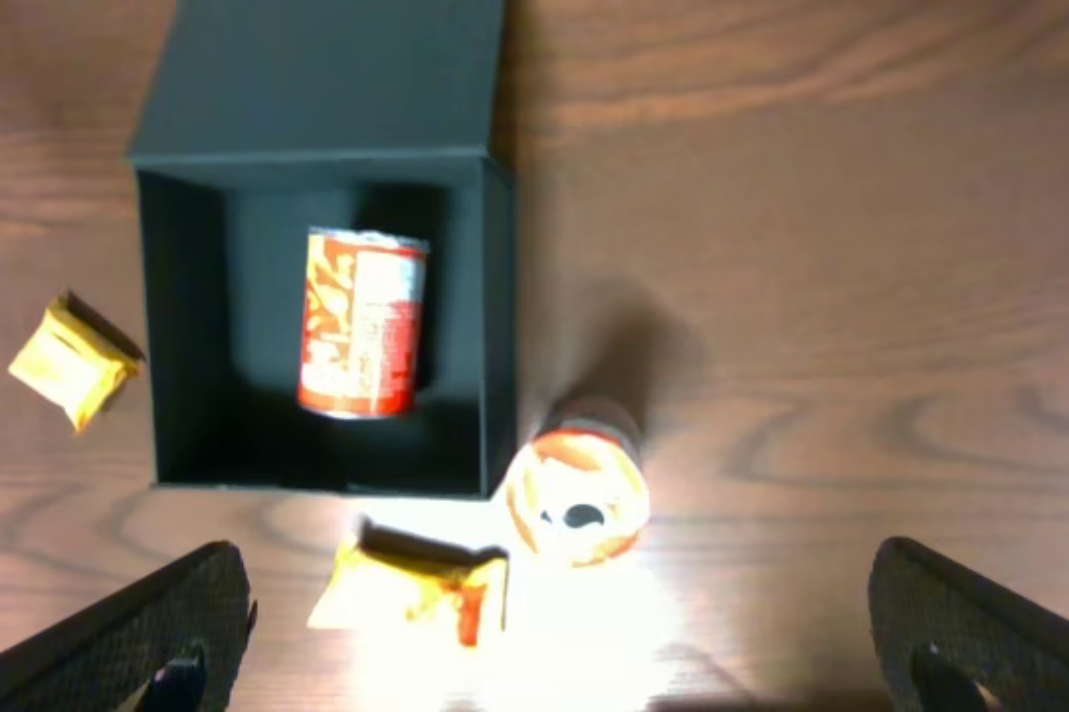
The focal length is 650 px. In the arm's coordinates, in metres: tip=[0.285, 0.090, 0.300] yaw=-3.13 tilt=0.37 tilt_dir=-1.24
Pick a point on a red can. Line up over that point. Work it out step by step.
Red can: at (365, 266)
Going straight down, the gripper lands at: (613, 371)
Gap right in the image ≈ -0.131 m
Gap up in the image ≈ 0.063 m
Image right, in the arm's axes = (cos(yaw), sin(yaw)) = (cos(-3.13), sin(-3.13)) = (-1.000, -0.012)
Image up, in the arm's axes = (-sin(yaw), cos(yaw)) = (0.012, -1.000)
Move = gap right * image right + gap up * image up = -0.131 * (-1.000, -0.012) + 0.063 * (0.012, -1.000) = (0.132, -0.061) m
Target = tip + move = (0.285, 0.090) + (0.132, -0.061) = (0.417, 0.029) m
Distance to move = sqrt(0.132^2 + (-0.061)^2) = 0.145 m
Lined up already (within 0.02 m)? 0.145 >= 0.02, so no
